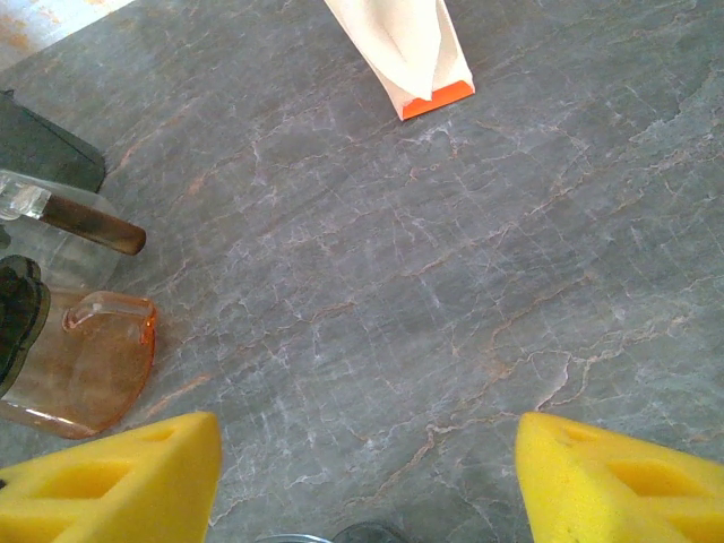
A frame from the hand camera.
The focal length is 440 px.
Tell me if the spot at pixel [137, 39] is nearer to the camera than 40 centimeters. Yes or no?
No
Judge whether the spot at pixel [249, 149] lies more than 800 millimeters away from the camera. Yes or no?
No
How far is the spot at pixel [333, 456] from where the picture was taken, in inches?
9.5 inches
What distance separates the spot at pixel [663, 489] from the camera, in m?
0.070 meters
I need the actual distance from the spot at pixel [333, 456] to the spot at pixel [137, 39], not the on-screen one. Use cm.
53.4 centimeters
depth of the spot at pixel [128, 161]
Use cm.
42.6 centimeters
